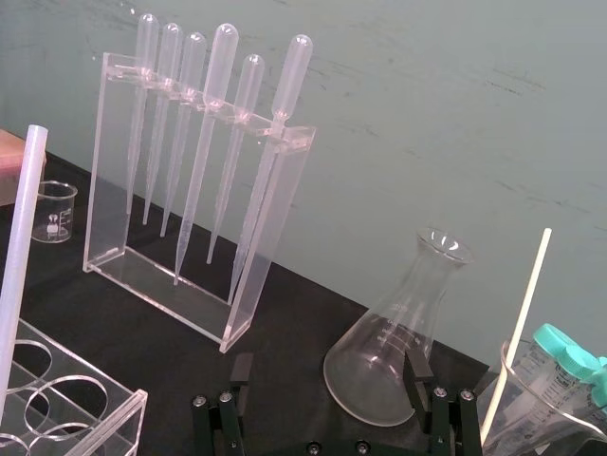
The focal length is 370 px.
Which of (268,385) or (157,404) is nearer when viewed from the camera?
(157,404)

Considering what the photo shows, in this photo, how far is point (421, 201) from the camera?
63.1cm

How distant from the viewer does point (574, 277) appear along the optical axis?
0.585 metres

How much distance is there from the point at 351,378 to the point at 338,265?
43.7cm

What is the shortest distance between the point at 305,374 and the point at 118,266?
0.202m

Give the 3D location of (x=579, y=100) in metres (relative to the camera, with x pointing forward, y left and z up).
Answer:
(0.514, -0.378, 0.186)

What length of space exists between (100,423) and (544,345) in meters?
0.286

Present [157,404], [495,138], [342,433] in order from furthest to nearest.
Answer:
[495,138], [342,433], [157,404]

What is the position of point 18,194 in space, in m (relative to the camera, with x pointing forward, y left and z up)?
(0.149, 0.116, 0.016)

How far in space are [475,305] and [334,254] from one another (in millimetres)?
267

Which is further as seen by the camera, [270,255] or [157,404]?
[270,255]

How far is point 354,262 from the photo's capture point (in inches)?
27.92

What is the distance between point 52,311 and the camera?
29.0cm

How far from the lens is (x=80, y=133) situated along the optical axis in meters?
0.853

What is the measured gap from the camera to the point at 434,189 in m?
0.617

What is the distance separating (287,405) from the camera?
0.929 ft

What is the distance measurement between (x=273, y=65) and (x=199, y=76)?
1.401 ft

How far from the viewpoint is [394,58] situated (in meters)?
0.580

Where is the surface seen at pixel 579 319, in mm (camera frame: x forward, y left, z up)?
(600, -442, -139)

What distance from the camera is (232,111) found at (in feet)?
0.834

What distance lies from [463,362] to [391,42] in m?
0.470

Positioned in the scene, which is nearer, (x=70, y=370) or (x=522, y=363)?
(x=70, y=370)

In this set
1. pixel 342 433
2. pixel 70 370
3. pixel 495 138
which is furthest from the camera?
pixel 495 138
